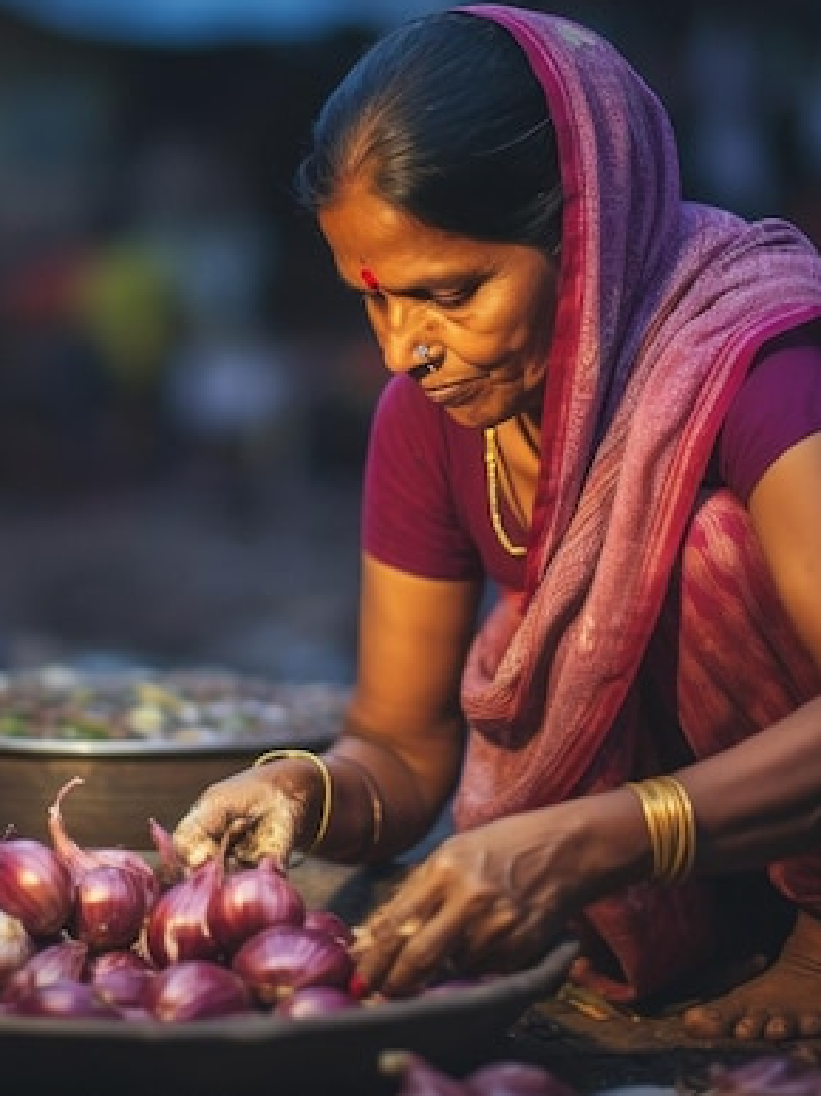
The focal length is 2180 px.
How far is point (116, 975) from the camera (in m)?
2.45
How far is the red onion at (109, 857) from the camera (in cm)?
274.2
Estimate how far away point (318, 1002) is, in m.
2.34
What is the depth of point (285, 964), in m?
2.43
